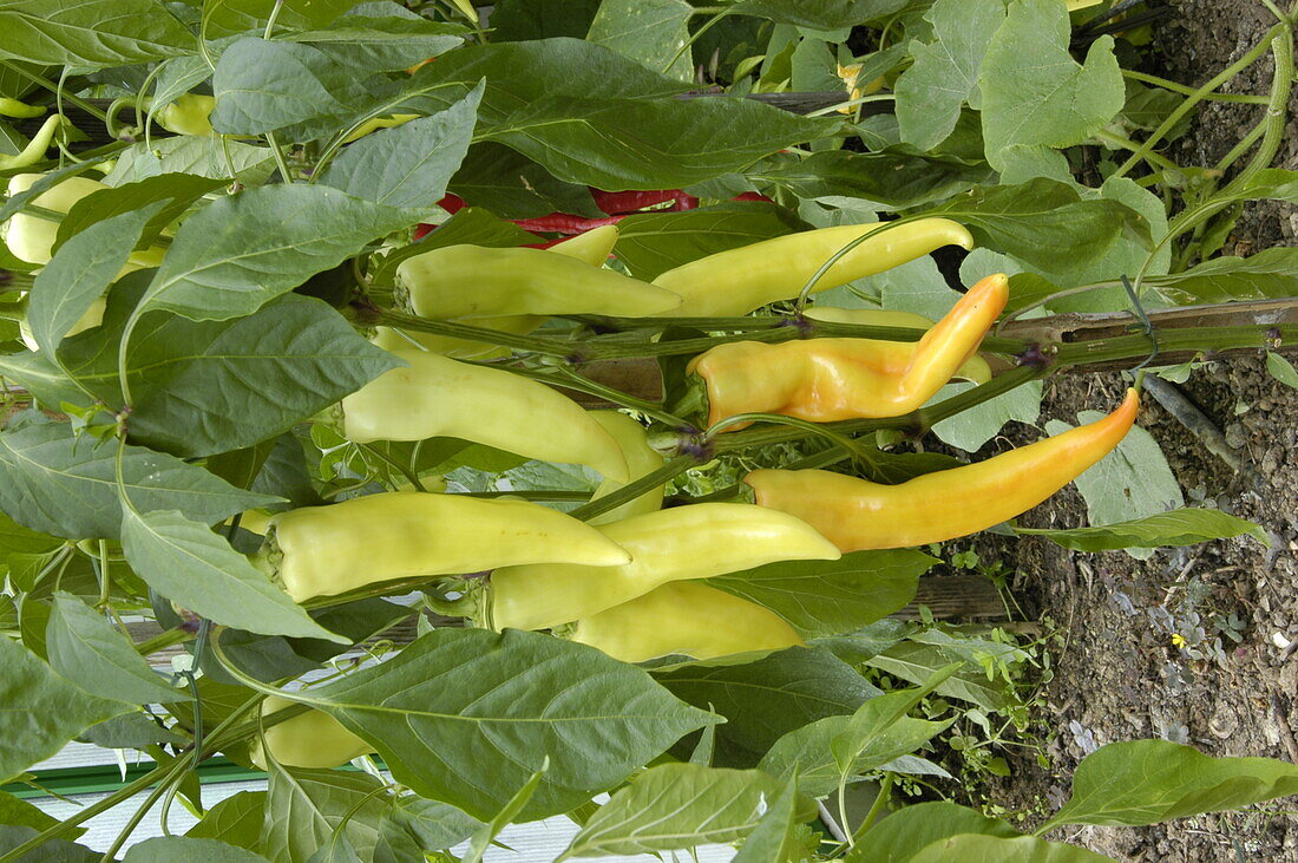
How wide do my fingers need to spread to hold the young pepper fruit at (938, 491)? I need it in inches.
1.1 in
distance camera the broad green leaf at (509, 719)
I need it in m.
0.467 m
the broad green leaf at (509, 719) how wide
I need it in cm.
6.2 cm
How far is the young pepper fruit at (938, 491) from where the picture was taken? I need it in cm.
57.3 cm
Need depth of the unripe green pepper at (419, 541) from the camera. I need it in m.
0.484 m
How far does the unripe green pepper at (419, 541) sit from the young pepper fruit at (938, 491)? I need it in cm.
21.5 cm
